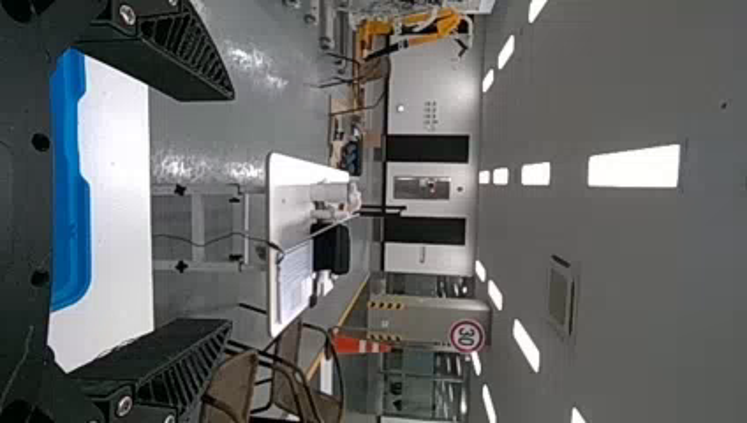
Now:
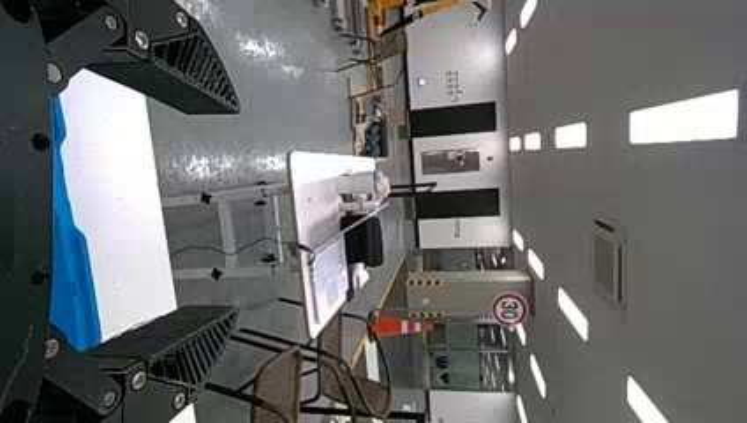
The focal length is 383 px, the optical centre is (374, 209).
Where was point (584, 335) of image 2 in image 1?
[535, 366]
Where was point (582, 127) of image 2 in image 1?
[546, 167]
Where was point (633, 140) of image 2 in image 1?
[590, 182]
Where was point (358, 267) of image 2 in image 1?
[323, 274]
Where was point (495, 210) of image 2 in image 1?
[461, 240]
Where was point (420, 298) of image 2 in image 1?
[380, 320]
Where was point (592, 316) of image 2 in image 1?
[544, 347]
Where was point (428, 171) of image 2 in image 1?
[399, 196]
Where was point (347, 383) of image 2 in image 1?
[301, 393]
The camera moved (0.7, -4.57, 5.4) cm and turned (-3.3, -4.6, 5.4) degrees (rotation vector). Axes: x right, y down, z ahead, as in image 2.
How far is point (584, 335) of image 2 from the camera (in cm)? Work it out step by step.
In image 1: (535, 366)
Lens distortion: small
With the camera's turn undone = (535, 366) rotated by (3.3, 4.6, -5.4) degrees = (582, 329)
Disparity in y = 329 - 335 = -6 px, too small to triangulate
Estimated depth ≈ 472.7 cm
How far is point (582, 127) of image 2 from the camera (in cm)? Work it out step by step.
In image 1: (546, 167)
Lens distortion: small
With the camera's turn undone = (546, 167) rotated by (3.3, 4.6, -5.4) degrees = (580, 124)
Disparity in y = 124 - 127 = -3 px, too small to triangulate
Estimated depth ≈ 440.3 cm
